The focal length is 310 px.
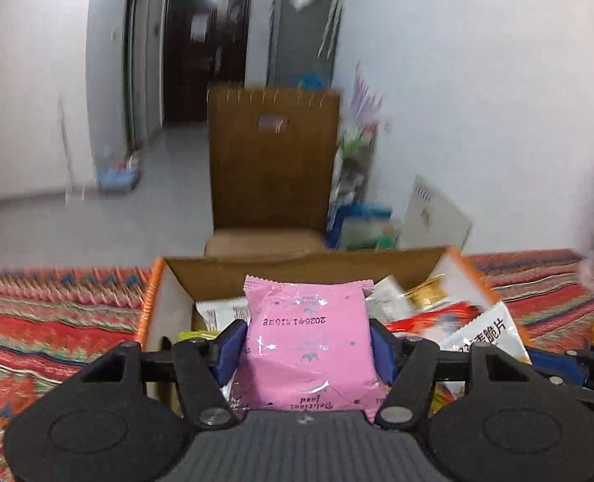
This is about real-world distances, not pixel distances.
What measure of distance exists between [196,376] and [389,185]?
1594 mm

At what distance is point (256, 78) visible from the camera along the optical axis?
3796 mm

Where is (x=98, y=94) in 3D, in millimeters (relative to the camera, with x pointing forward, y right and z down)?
(1921, -1604, -1192)

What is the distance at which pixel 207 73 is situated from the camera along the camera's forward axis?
3.621 metres

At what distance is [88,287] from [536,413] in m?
0.420

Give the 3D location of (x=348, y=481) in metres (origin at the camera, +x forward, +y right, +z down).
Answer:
(0.039, 0.008, 0.040)

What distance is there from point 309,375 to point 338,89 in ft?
8.316

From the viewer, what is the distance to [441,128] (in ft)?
3.543

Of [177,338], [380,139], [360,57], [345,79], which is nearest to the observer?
[177,338]

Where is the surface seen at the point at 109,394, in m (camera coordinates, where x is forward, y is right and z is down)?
(0.058, -0.045, 0.036)

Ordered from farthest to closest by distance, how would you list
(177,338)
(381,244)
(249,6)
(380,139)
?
1. (249,6)
2. (380,139)
3. (381,244)
4. (177,338)

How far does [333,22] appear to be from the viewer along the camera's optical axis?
2.125 metres

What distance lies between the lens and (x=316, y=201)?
0.951 meters

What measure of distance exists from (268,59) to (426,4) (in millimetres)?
1616

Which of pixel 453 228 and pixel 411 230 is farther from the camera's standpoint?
pixel 411 230

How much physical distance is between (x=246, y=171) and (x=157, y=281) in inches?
26.31

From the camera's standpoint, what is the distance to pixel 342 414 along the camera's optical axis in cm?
6.0

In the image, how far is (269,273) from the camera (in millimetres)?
308

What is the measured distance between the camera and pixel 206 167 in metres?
2.736

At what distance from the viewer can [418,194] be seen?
4.137ft

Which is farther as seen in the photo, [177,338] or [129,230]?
[129,230]

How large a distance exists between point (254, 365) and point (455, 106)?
1.194 metres

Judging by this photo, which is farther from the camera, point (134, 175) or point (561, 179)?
point (134, 175)
